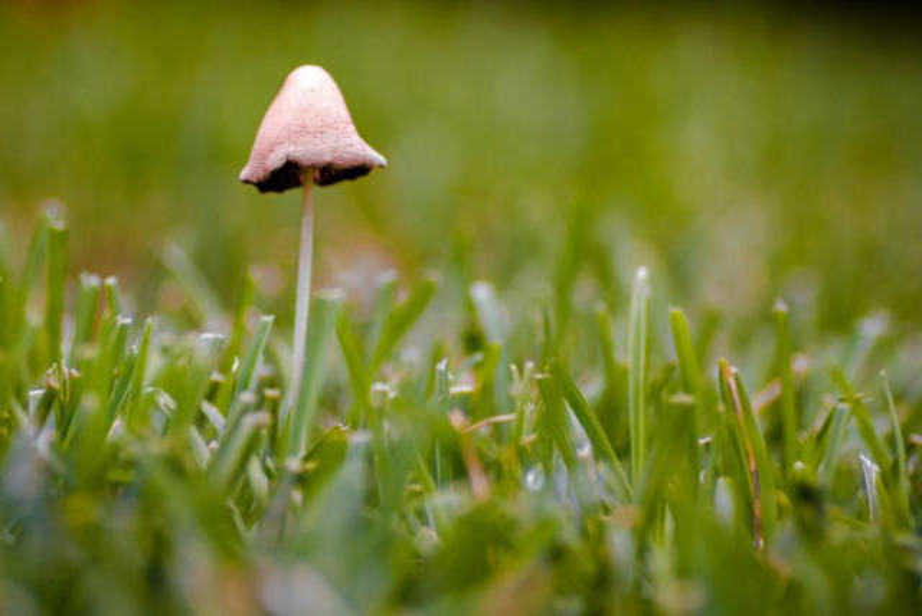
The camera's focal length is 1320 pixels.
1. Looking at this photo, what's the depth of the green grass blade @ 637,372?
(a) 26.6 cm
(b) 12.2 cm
a
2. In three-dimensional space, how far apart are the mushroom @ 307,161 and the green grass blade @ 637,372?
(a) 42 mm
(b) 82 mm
b
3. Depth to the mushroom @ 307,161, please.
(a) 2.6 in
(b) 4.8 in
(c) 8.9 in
c
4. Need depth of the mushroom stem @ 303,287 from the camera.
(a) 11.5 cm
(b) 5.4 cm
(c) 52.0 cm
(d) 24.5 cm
d
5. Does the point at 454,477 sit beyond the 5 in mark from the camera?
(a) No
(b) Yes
b
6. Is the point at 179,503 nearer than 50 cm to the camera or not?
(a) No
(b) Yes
b
